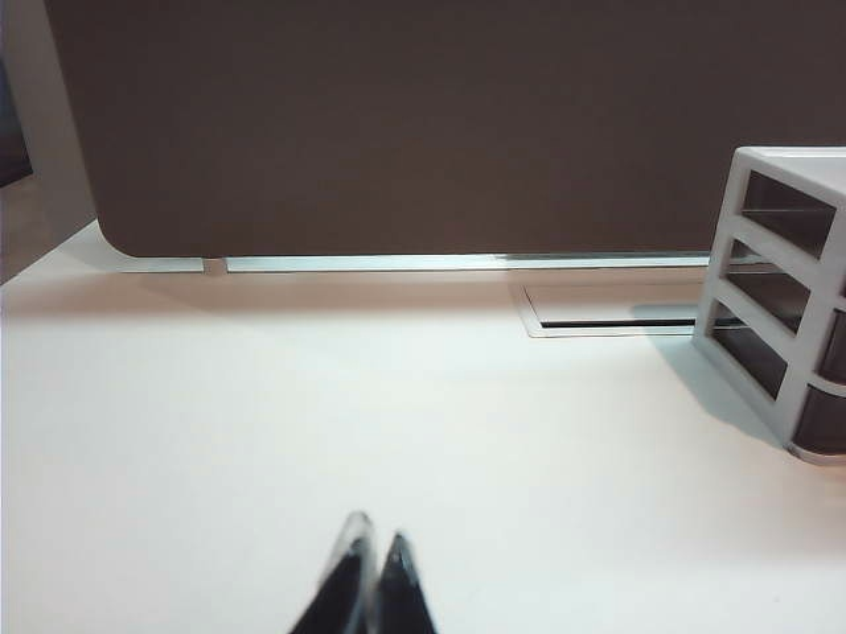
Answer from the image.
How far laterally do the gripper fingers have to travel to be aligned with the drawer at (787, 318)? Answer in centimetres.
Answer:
right: 23.1 cm
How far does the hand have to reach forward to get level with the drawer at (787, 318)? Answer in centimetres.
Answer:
27.3 cm
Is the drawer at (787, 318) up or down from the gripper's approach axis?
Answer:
down
